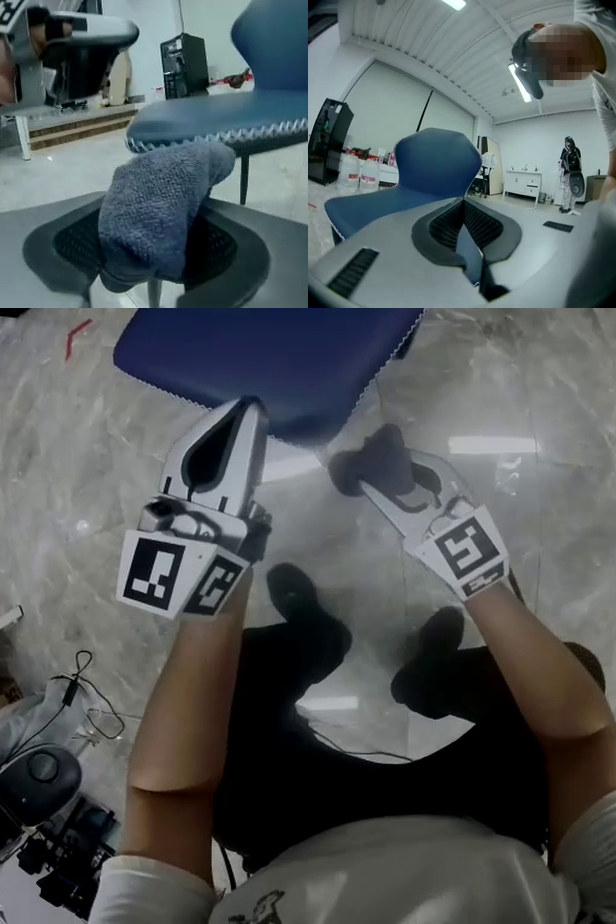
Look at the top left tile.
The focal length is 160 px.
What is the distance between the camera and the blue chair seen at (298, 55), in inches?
9.9 in
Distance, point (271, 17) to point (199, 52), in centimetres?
156.7 cm
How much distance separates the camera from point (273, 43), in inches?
12.1 in
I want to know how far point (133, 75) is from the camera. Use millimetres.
3116 mm
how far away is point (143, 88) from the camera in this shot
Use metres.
3.032 m
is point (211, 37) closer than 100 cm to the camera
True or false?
False
